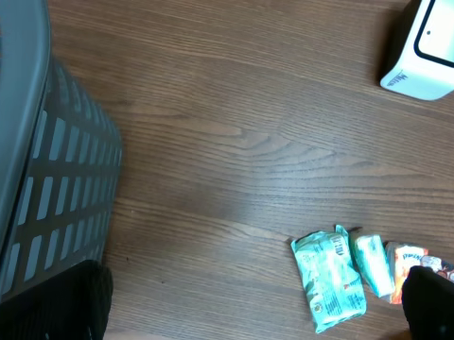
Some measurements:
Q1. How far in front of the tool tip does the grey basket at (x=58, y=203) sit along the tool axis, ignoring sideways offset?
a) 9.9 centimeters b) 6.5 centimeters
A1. a

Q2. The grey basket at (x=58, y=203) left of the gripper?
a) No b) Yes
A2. b

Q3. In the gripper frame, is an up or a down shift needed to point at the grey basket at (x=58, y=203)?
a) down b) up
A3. a

